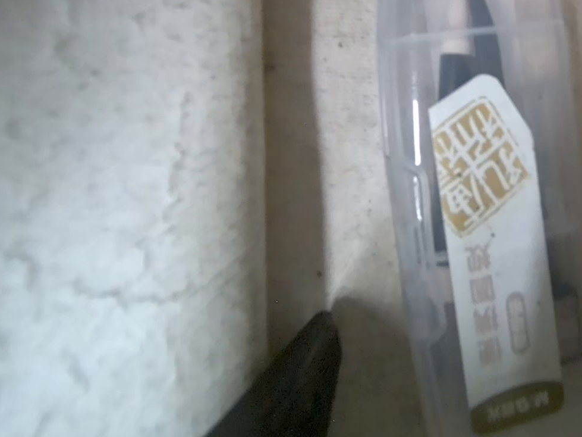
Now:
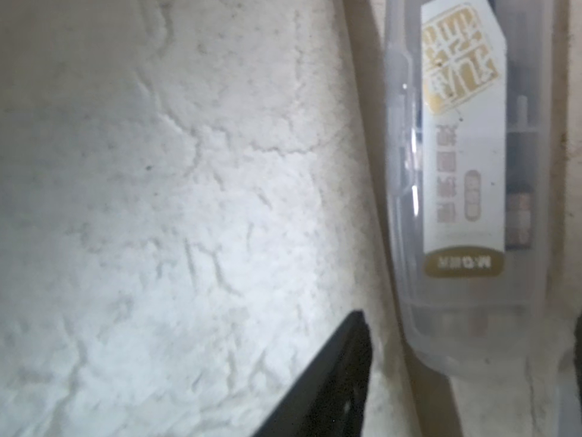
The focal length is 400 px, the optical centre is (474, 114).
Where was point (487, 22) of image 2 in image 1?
moved
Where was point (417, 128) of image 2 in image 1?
moved
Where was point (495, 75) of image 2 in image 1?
moved
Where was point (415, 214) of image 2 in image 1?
moved
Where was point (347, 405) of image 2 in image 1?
on the gripper
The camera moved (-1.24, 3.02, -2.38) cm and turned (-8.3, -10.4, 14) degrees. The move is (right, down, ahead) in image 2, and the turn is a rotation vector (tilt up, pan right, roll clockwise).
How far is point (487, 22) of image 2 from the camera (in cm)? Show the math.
Match in image 1: it moved, so can't triangulate
Estimated depth ≈ 9.9 cm
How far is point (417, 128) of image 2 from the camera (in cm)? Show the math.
Match in image 1: it moved, so can't triangulate
Estimated depth ≈ 9.9 cm
